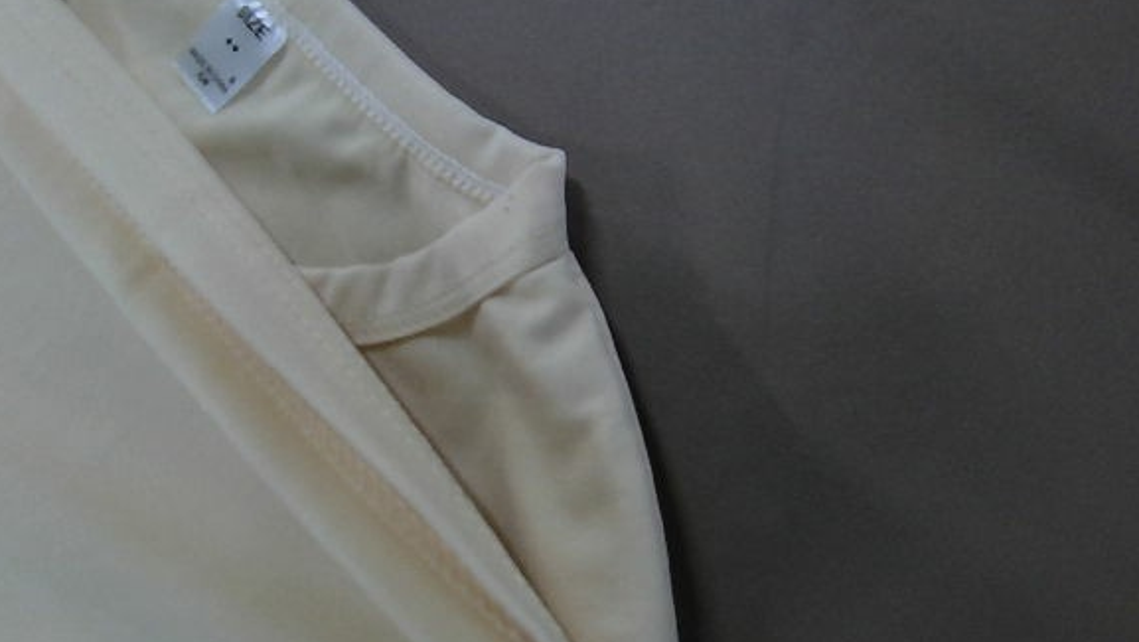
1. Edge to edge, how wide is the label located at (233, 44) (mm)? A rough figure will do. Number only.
26
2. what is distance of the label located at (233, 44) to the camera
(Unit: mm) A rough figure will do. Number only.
217
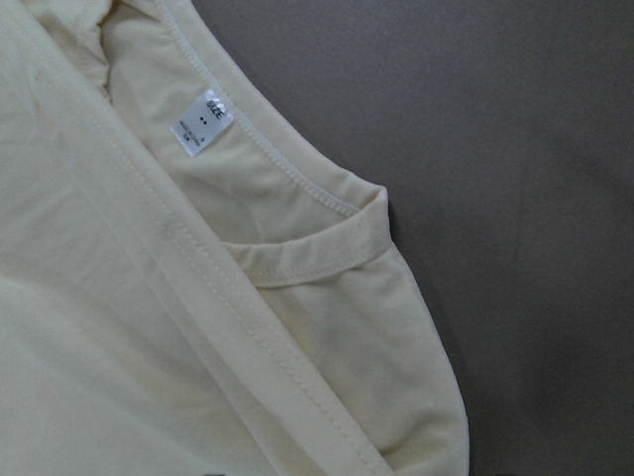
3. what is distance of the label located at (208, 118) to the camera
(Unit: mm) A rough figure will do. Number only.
201
